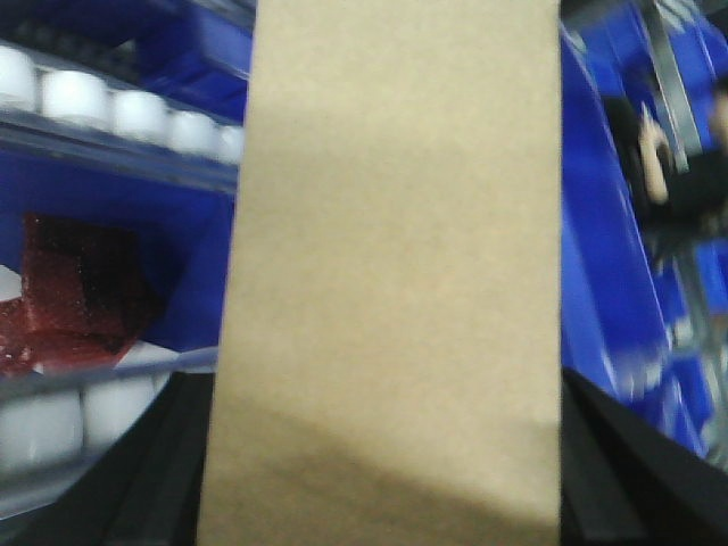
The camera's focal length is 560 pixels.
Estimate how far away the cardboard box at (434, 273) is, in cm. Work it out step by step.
True size ≈ 5.2 cm
Opposite edges: (230, 273), (560, 273)
Apparent size = 560 − 230 = 330 px
Distance from the camera = focal length × true size / apparent size = 560 × 5.2 / 330 = 8.8 cm
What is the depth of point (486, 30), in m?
0.097
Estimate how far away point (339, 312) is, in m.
0.088
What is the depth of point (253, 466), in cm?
8.4
